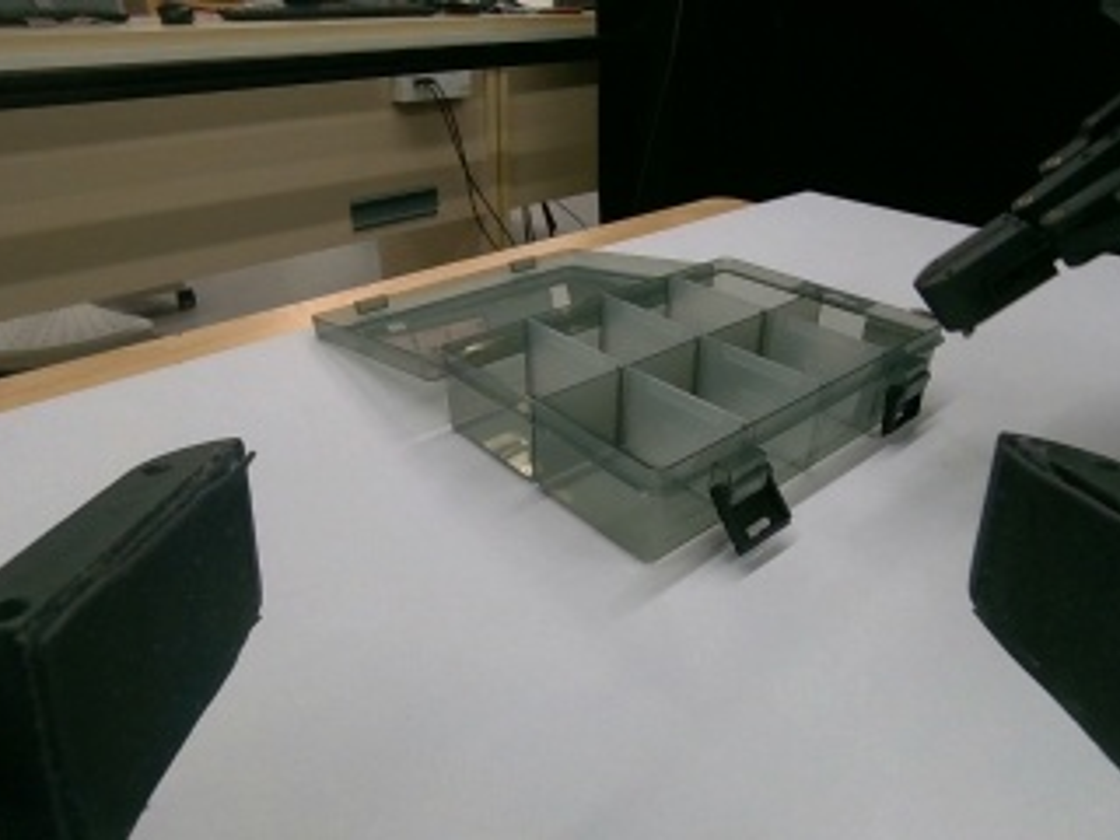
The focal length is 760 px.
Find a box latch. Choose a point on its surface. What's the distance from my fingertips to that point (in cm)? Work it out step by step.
Where the fingertips would meet: pixel (601, 463), depth ≈ 11.2 cm
Box latch: pixel (750, 505), depth ≈ 26.5 cm
Ahead = object depth - fingertip depth = 26.5 - 11.2 = 15.3 cm
Right of the fingertips ≈ 6.7 cm
Down from the fingertips ≈ 2.4 cm
Total distance = √(ahead² + right² + down²) = √(15.3² + 6.7² + 2.4²) = 16.9 cm
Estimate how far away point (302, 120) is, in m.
1.385
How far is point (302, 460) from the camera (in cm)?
32.8
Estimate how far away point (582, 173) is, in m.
1.815
